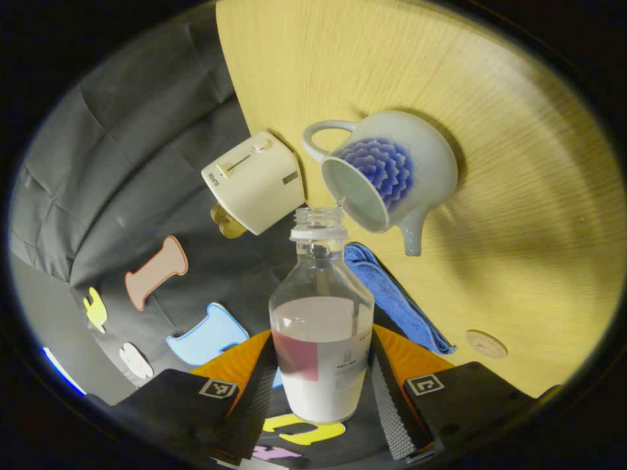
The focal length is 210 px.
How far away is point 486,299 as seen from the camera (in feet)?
0.563

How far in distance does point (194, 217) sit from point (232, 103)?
439mm

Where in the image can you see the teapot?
[394,169]

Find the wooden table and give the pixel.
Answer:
(525, 215)

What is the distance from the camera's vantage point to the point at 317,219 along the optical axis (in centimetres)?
11.3

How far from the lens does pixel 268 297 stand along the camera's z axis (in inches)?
20.56

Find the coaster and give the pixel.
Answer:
(485,343)

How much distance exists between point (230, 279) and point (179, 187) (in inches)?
15.43

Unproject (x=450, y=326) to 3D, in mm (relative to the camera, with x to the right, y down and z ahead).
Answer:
(248, 186, 281)

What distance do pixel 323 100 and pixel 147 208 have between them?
71.6cm

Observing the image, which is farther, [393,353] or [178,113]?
[178,113]

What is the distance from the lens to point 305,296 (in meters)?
0.104

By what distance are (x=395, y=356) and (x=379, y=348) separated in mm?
14

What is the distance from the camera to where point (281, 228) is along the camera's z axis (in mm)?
569

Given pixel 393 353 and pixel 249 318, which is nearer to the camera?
pixel 393 353

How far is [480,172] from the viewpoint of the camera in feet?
0.335

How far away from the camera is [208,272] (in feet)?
1.758

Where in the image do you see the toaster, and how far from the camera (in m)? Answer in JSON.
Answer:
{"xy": [255, 181], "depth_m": 0.329}

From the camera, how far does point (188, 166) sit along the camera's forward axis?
22.37 inches

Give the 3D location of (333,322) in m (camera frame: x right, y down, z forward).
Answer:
(0.010, 0.050, 0.097)

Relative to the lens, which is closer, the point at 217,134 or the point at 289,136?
the point at 289,136
